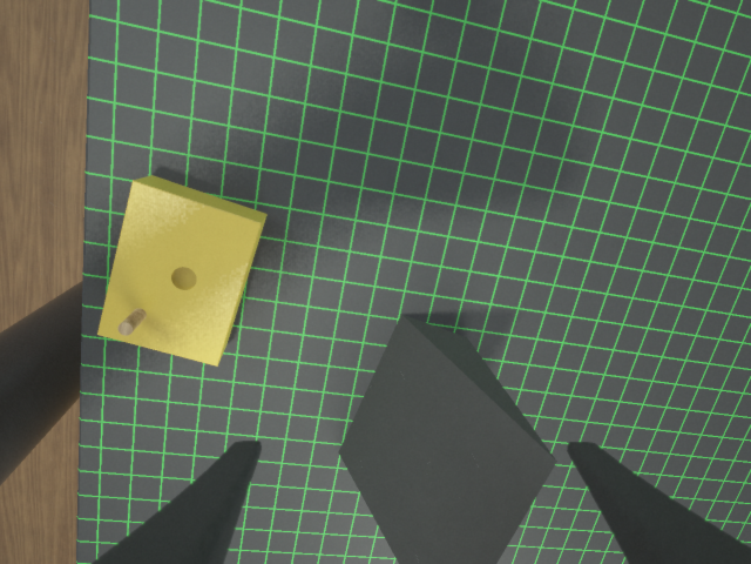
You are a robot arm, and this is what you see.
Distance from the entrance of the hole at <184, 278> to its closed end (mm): 5 mm
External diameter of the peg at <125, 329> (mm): 7 mm
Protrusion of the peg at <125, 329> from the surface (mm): 21 mm
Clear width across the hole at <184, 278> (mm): 13 mm
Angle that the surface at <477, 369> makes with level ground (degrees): 90 degrees
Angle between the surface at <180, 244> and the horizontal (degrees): 0 degrees
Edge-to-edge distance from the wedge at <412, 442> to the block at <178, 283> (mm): 98 mm
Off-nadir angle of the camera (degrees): 19 degrees
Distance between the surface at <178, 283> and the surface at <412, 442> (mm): 161 mm
